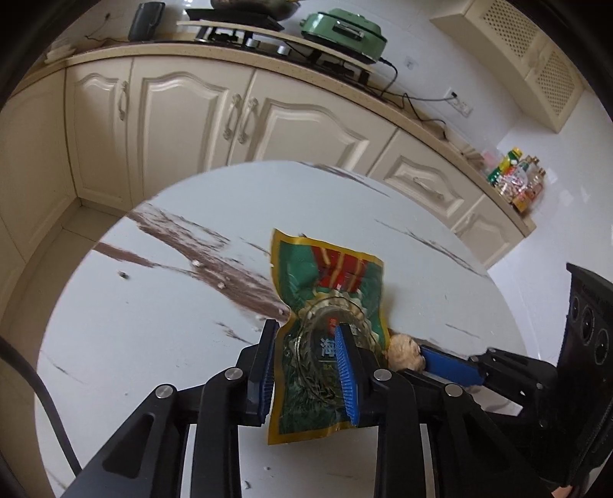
[request] What depth does the camera see the green foil packet at (330,337) at (millimetres)? Use a full sentence.
[reply] In this image, the depth of the green foil packet at (330,337) is roughly 123 mm.
[request] Please report the distance between the lens and pixel (128,135). I need it in millimetres. Use a full sentence.
[reply] In this image, the depth of pixel (128,135) is roughly 549 mm.
[request] How far is pixel (390,170) from where the picture was taken (millimetres)? Use a full sentence.
[reply] Looking through the camera, pixel (390,170) is about 669 mm away.
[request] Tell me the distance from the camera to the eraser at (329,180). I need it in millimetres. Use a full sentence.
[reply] I don't see the eraser anywhere in the frame.
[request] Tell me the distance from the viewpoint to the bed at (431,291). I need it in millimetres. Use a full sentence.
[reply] This photo doesn't show any bed.
